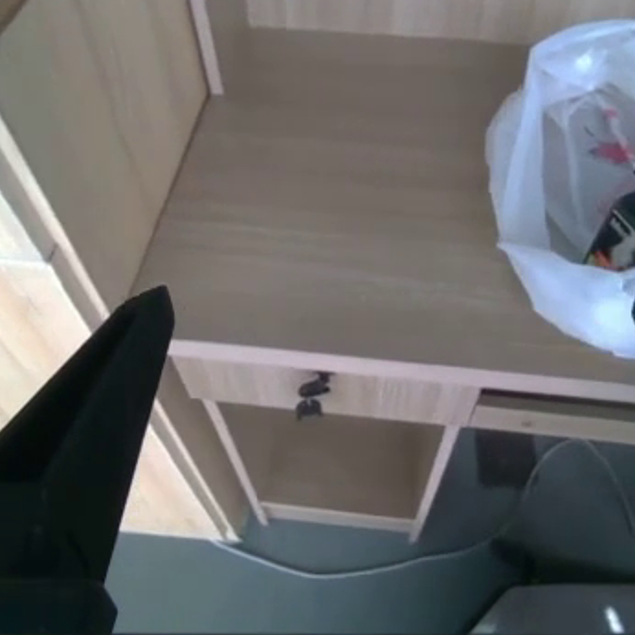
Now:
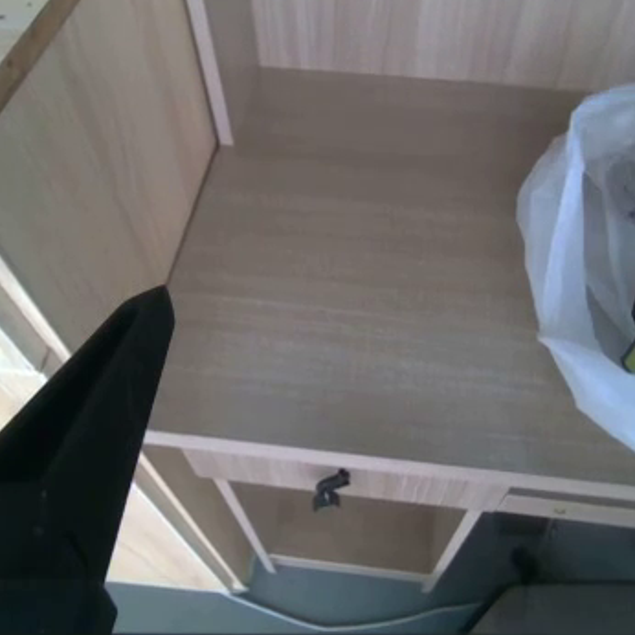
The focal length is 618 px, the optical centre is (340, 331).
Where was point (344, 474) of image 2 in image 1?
[323, 378]
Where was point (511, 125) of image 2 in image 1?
[482, 77]
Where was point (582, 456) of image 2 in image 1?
[540, 355]
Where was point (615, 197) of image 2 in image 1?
[577, 136]
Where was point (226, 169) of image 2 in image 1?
[217, 115]
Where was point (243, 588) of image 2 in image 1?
[236, 539]
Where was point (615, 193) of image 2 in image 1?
[577, 133]
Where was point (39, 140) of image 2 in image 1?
[48, 48]
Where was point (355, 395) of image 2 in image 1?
[334, 306]
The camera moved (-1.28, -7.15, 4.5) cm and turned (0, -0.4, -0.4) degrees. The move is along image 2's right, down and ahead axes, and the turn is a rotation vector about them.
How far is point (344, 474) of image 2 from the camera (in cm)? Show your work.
Match in image 1: (323, 378)
Lens distortion: small
Corrected for the turn = (323, 378) rotated by (0, 0.4, 0.4) degrees = (327, 378)
Parallax in y = 378 - 474 = -96 px
Pixels from centre = 378 - 331 = 47 px
Depth = (focal length * move down - pixels from centre * move ahead) / parallax = (618 * (-7.15) - 47 * 4.5) / (-96) = (-4418.7 - 211.5) / (-96) = -4630.2 / (-96) = 48.2 cm
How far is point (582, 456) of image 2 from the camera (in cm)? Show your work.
Match in image 1: (540, 355)
Lens distortion: small
Corrected for the turn = (540, 355) rotated by (0, 0.4, 0.4) degrees = (545, 356)
Parallax in y = 356 - 456 = -100 px
Pixels from centre = 356 - 331 = 25 px
Depth = (focal length * move down - pixels from centre * move ahead) / parallax = (618 * (-7.15) - 25 * 4.5) / (-100) = (-4418.7 - 112.5) / (-100) = -4531.2 / (-100) = 45.3 cm
